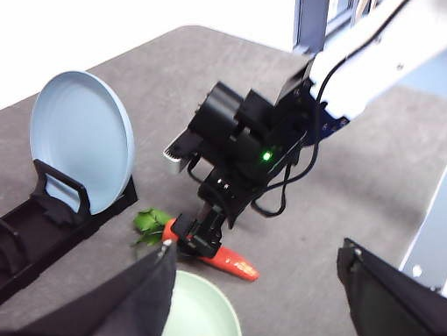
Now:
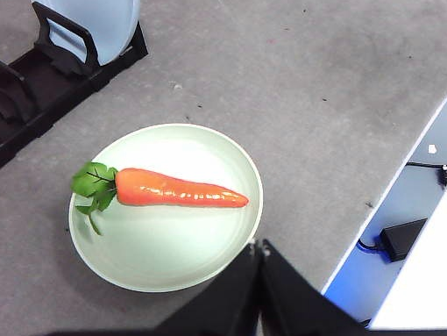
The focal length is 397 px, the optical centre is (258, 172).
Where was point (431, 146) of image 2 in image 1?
[416, 268]
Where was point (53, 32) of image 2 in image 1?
[49, 183]
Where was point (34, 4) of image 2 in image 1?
[34, 161]
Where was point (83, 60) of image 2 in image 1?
[76, 210]
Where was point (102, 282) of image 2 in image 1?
out of view
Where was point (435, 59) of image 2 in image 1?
[402, 198]
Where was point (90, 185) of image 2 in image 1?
out of view
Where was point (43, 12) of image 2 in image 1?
[42, 168]
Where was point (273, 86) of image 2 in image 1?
[254, 227]
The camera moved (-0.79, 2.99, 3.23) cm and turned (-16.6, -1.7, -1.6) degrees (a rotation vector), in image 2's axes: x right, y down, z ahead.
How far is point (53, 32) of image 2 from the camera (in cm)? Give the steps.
Match in image 1: (49, 183)
Lens distortion: small
Without the rotation = (49, 183) rotated by (16.6, 1.7, 1.6) degrees = (58, 60)
Shift in y = 60 − 32 = 28 px
Pixels from centre = 60 − 172 = -112 px
Depth = (focal length × move down − pixels from centre × move ahead) ÷ shift = (397 × 2.99 − (-112) × 3.23) ÷ 28 = (1187.03 − (-361.76)) ÷ 28 = 1548.79 ÷ 28 = 55.3 cm
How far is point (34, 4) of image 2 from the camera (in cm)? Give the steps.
Match in image 1: (34, 161)
Lens distortion: small
Without the rotation = (34, 161) rotated by (16.6, 1.7, 1.6) degrees = (40, 36)
Shift in y = 36 − 4 = 32 px
Pixels from centre = 36 − 172 = -136 px
Depth = (focal length × move down − pixels from centre × move ahead) ÷ shift = (397 × 2.99 − (-136) × 3.23) ÷ 32 = (1187.03 − (-439.28)) ÷ 32 = 1626.31 ÷ 32 = 50.8 cm
